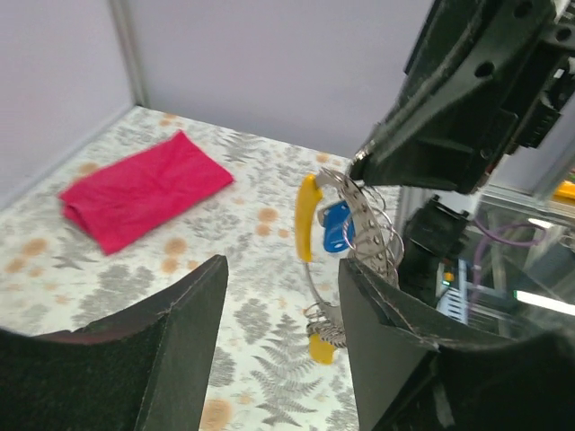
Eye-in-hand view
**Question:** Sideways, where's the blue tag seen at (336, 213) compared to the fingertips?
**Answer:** It's 2.7 cm to the right.

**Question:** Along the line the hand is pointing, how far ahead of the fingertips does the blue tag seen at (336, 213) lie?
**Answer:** Approx. 3.2 cm.

